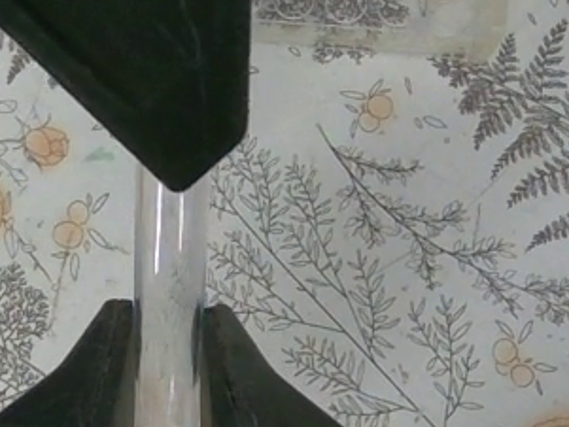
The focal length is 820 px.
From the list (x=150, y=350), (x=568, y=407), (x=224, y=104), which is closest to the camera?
(x=224, y=104)

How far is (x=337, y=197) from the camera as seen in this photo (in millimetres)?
329

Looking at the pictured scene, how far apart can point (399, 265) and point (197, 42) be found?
0.239 metres

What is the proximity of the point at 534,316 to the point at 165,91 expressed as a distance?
255 millimetres

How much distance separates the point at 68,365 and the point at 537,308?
250 millimetres

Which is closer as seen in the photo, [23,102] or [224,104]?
[224,104]

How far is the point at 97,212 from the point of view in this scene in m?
0.329

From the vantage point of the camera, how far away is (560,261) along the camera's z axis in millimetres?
325

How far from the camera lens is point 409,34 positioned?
0.337 m

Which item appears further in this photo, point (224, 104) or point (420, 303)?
point (420, 303)

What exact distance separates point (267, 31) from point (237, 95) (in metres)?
0.246

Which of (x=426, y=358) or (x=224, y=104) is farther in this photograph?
(x=426, y=358)

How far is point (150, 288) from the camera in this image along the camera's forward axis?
14.2cm

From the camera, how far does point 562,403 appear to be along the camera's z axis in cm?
31.8

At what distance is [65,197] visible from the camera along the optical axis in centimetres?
33.0

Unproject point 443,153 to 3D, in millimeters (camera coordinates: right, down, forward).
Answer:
(61, -23, 331)

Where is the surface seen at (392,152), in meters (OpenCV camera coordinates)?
(0.041, -0.024, 0.331)

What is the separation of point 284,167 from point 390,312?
0.070 meters

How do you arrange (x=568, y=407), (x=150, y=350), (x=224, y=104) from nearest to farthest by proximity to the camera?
(x=224, y=104) → (x=150, y=350) → (x=568, y=407)

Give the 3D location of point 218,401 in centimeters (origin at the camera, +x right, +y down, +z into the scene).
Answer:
(-0.8, 2.2, 9.5)

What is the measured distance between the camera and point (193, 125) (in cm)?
10.0

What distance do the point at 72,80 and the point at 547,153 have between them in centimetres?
26.8

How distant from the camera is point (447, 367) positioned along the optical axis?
320mm
